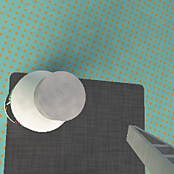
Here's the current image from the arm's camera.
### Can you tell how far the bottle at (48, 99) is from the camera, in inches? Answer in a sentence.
The distance between the lens and the bottle at (48, 99) is 4.3 inches.

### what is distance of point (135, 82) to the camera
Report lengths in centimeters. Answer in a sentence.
Point (135, 82) appears at a camera distance of 33.5 centimeters.

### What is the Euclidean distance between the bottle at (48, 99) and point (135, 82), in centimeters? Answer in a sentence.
A straight line from the bottle at (48, 99) to point (135, 82) would be 24.5 centimeters long.

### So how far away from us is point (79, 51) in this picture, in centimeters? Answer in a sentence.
Point (79, 51) lies at roughly 29.7 centimeters from the camera.

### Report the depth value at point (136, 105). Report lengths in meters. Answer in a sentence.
The distance between the lens and point (136, 105) is 0.329 meters.

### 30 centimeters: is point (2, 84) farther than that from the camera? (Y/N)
N

